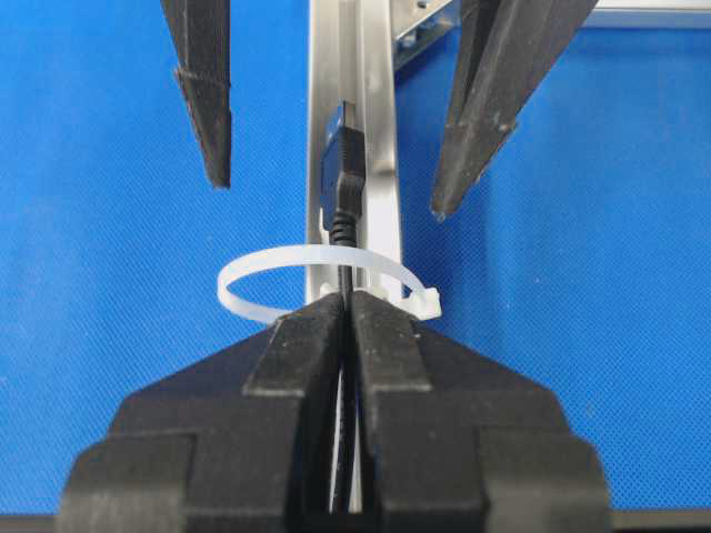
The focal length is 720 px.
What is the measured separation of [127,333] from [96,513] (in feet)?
0.537

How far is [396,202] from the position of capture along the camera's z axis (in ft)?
0.733

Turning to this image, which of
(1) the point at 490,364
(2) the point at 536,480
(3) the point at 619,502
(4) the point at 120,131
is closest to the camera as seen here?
(2) the point at 536,480

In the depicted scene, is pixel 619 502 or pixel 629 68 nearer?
pixel 619 502

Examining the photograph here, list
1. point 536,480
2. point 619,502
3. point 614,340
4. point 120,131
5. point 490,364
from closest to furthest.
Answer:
1. point 536,480
2. point 490,364
3. point 619,502
4. point 614,340
5. point 120,131

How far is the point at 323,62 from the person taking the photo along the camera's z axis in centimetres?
24.8

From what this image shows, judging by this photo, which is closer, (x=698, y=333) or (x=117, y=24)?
(x=698, y=333)

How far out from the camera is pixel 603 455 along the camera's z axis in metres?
0.219

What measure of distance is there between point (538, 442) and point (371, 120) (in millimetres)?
172

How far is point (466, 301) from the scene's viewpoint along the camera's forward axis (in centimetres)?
24.0

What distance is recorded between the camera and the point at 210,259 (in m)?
0.247

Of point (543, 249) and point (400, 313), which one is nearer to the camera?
point (400, 313)

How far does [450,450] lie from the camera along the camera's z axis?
0.080m

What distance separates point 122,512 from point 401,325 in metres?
0.061

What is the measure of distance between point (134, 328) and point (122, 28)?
0.133 metres

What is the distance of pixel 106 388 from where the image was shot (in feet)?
0.742

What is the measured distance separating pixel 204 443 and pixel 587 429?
0.169m

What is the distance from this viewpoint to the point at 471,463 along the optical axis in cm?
7.8

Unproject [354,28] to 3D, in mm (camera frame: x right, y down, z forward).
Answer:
(1, -89, 258)

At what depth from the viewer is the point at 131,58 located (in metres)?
0.286

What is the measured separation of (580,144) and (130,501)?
23.1cm

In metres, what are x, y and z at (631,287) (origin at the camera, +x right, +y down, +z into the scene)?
(0.095, 0.003, 0.244)

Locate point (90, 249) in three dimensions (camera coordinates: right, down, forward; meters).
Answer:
(-0.089, -0.009, 0.248)
